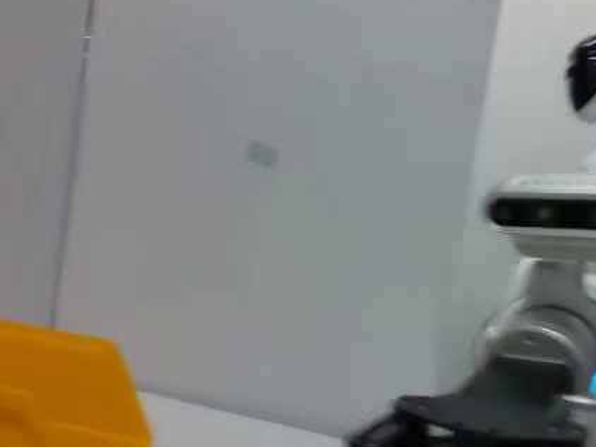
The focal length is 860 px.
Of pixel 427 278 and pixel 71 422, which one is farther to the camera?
pixel 427 278

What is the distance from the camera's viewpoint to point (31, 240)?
83.7cm

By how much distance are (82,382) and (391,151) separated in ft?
1.33

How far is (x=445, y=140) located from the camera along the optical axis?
0.84m

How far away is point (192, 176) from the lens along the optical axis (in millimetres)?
872

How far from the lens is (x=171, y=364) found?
34.84 inches

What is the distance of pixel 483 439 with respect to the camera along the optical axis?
1.351 feet

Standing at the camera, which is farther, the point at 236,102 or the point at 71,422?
the point at 236,102

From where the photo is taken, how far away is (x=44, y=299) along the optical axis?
2.907 feet

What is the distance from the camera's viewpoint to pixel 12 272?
31.92 inches

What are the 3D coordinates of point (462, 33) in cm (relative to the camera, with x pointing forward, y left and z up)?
(83.1, -15.5, 18.1)

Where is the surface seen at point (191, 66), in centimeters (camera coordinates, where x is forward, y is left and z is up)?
(86.6, 10.7, 15.8)

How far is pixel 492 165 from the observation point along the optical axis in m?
2.30

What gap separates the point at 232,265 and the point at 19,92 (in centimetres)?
26.5

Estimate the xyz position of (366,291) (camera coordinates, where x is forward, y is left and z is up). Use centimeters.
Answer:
(85.4, -6.8, -6.7)

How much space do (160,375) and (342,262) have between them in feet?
0.74

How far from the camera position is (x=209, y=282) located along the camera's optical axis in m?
0.88

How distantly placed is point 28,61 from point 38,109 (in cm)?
5.0

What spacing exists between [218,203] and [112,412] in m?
0.34

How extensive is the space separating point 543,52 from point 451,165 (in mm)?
1519
